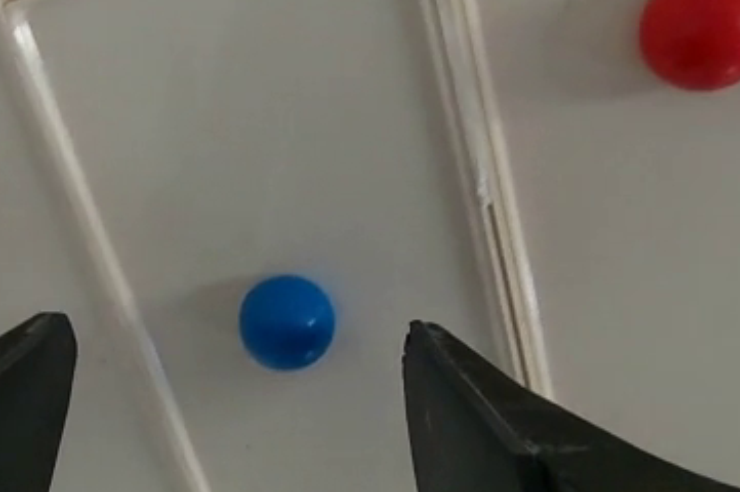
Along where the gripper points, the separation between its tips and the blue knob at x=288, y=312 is 1 centimetre.
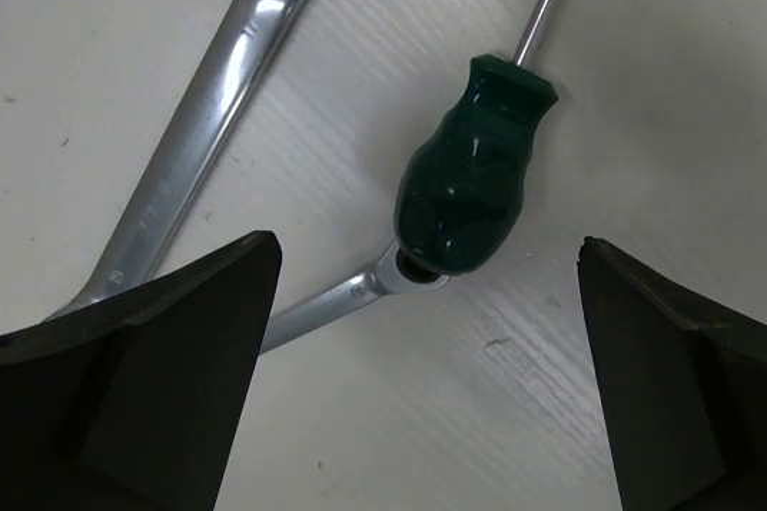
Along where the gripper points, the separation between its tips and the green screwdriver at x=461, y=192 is 1 centimetre.
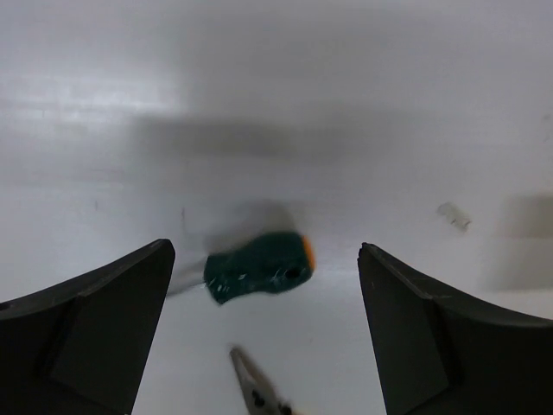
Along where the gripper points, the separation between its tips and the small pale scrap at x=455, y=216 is 6 centimetres.
